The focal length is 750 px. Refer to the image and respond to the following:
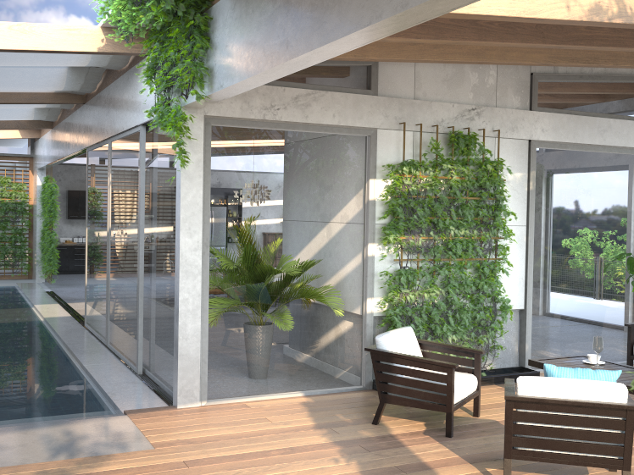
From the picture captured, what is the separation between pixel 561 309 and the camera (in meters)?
8.80

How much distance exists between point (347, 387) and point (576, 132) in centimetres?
401

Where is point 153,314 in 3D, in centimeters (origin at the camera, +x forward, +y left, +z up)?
(795, 173, -82)

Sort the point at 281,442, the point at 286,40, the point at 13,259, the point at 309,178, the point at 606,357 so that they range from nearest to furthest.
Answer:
1. the point at 286,40
2. the point at 281,442
3. the point at 309,178
4. the point at 606,357
5. the point at 13,259

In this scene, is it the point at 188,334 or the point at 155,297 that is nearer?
the point at 188,334

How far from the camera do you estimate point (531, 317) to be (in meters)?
8.56

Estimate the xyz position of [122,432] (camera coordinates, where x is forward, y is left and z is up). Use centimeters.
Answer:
(603, 156, -156)

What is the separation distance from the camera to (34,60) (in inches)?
328

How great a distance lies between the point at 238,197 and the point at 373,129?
1.58 m

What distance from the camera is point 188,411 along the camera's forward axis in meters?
6.66

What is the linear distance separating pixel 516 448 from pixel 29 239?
1637 centimetres

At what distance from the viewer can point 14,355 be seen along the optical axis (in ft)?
31.1

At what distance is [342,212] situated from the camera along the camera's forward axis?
7491 millimetres

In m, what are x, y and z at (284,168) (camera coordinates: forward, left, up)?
(7.20, 0.31, 0.67)

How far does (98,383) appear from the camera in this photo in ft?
25.6

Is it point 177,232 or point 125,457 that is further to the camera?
point 177,232

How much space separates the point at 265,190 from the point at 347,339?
1722 millimetres

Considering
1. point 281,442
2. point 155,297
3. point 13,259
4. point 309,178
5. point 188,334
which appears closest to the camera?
point 281,442

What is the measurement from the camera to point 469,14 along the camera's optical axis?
5.30 meters

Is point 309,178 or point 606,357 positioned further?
point 606,357

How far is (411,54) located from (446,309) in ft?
8.55

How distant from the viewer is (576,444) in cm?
481

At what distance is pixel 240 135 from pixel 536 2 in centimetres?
285
